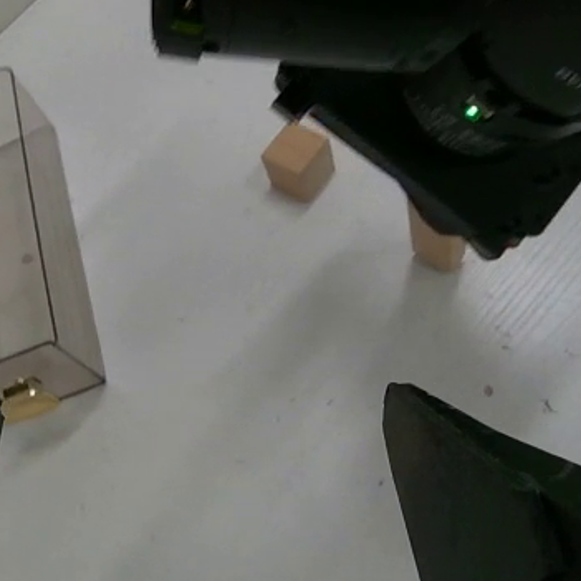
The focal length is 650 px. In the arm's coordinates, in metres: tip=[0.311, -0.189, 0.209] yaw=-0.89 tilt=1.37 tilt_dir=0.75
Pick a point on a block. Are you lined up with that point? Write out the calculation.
Block: pixel (300, 164)
Spot straight below the gripper: (323, 533)
Error right in the picture ≈ 0.009 m (measured in the arm's xy plane; from this camera angle, the point appears left of the landing spot)
Error up in the picture ≈ 0.200 m
Picture right, in the arm's axes = (cos(yaw), sin(yaw)) = (cos(-0.89), sin(-0.89)) = (0.629, -0.777)
Picture up, in the arm's axes = (-sin(yaw), cos(yaw)) = (0.777, 0.629)
Move = error right × picture right + error up × picture up = 0.009 × (0.629, -0.777) + 0.200 × (0.777, 0.629) = (0.161, 0.119) m
New position = tip + move = (0.311, -0.189) + (0.161, 0.119) = (0.472, -0.070) m
Distance to move = √(0.161² + 0.119²) = 0.200 m
Lined up (within 0.02 m)? 0.200 ≥ 0.02, so no
